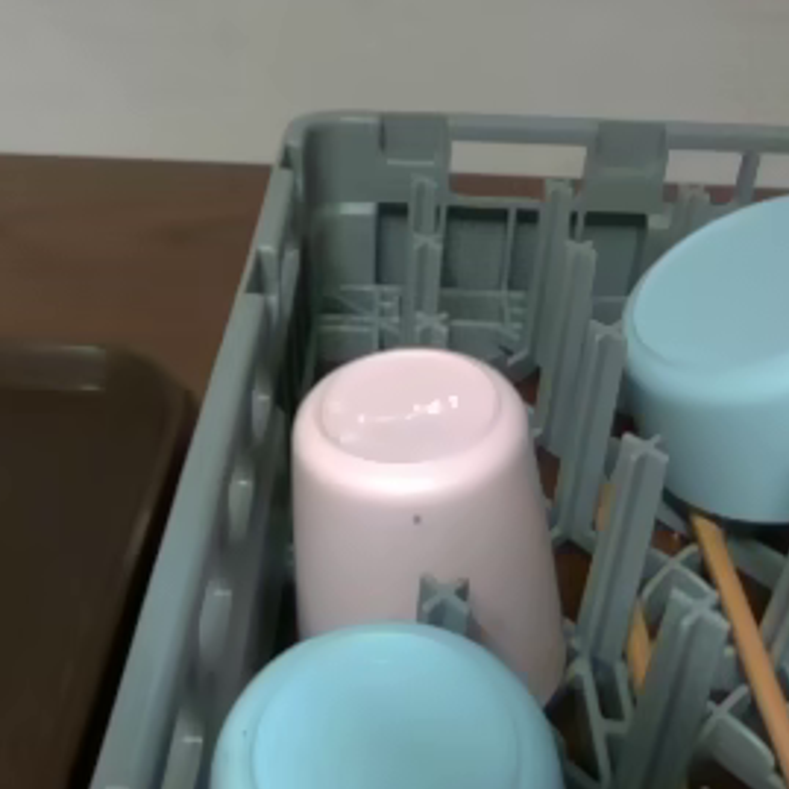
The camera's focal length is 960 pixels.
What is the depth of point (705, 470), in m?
0.290
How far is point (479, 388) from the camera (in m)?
0.230
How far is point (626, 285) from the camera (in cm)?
44.0
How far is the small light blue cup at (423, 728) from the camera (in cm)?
16.0
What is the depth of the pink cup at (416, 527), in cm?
22.9
